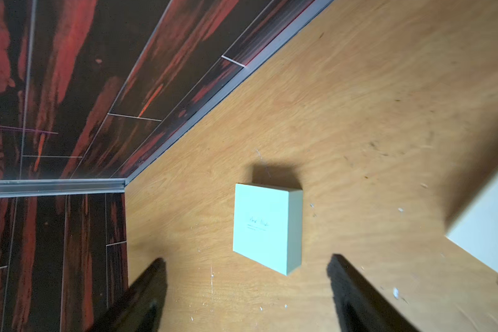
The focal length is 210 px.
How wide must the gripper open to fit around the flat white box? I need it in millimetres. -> ~95 millimeters
